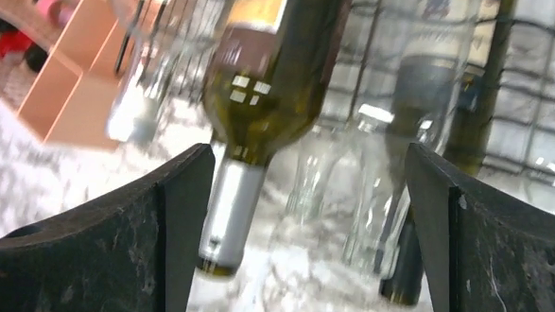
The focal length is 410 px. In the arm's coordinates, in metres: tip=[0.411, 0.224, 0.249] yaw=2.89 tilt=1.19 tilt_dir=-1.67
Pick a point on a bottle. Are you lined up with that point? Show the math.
Bottle: pixel (271, 64)
Spot straight below the gripper: (420, 192)
Error right in the picture ≈ -0.049 m
Error up in the picture ≈ 0.062 m
Picture right, in the arm's axes = (cos(yaw), sin(yaw)) = (cos(2.89), sin(2.89)) = (-0.969, 0.249)
Picture up, in the arm's axes = (-sin(yaw), cos(yaw)) = (-0.249, -0.969)
Move = error right * picture right + error up * picture up = -0.049 * (-0.969, 0.249) + 0.062 * (-0.249, -0.969) = (0.032, -0.072) m
New position = tip + move = (0.411, 0.224) + (0.032, -0.072) = (0.443, 0.152) m
Length of the move = sqrt(0.032^2 + (-0.072)^2) = 0.079 m
Lined up (within 0.02 m)? 0.079 >= 0.02, so no
